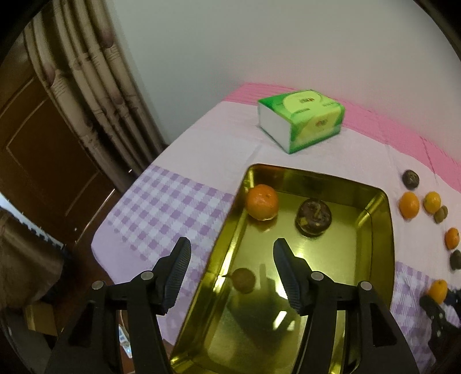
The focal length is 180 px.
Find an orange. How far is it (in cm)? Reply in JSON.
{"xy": [261, 198], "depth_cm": 19.0}
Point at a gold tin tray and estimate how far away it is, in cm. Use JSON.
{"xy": [231, 333], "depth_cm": 14.1}
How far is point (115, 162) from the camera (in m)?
0.862
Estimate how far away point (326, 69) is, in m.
0.325
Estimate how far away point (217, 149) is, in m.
0.303
